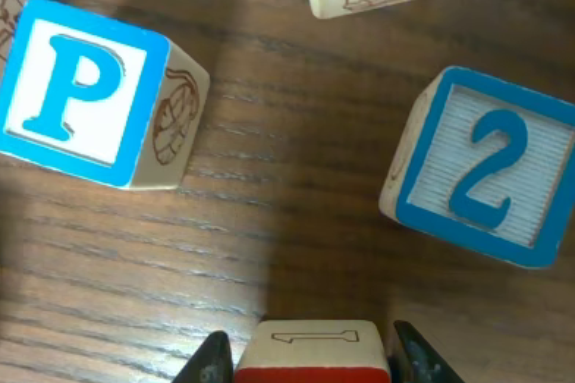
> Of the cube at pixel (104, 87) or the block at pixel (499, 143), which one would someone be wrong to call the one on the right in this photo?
The cube
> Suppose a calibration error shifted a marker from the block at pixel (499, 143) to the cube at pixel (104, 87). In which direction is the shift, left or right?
Left
